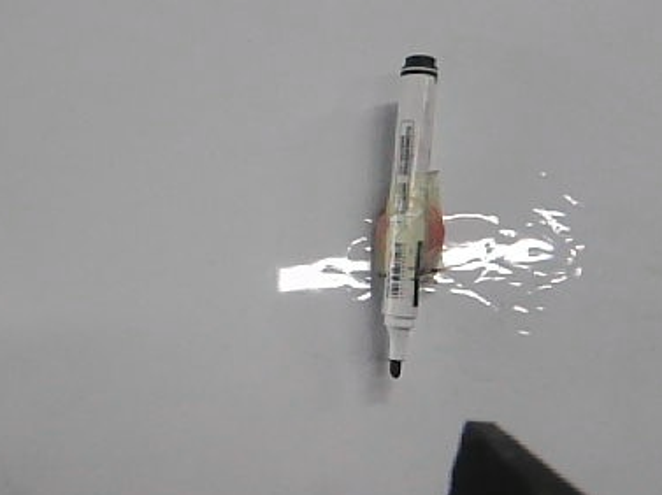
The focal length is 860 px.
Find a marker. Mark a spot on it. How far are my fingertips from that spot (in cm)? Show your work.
Where the fingertips would meet: pixel (203, 477), depth ≈ 11.6 cm
Marker: pixel (406, 206), depth ≈ 36.4 cm
Ahead = object depth - fingertip depth = 36.4 - 11.6 = 24.8 cm
Right of the fingertips ≈ 8.4 cm
Down from the fingertips ≈ -4.4 cm
Straight-line distance = √(ahead² + right² + down²) = √(24.8² + 8.4² + (-4.4)²) = 26.6 cm
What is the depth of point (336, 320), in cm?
38.5
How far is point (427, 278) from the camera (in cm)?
38.3
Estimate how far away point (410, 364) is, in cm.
38.2
